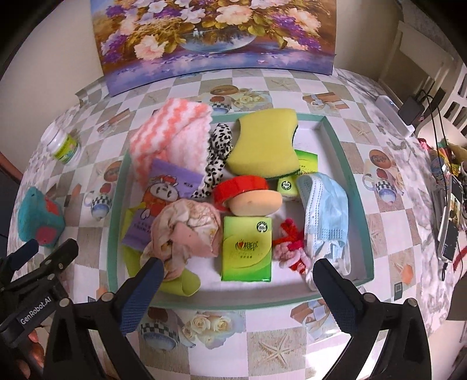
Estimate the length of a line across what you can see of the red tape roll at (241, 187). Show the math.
Real span ≈ 5.1 cm
Edge pixels: (213, 199), (262, 178)
Apparent span = √((262 - 213)² + (199 - 178)²) = 53 px
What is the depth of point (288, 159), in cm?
17.4
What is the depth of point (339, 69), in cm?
34.7
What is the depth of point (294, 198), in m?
0.19
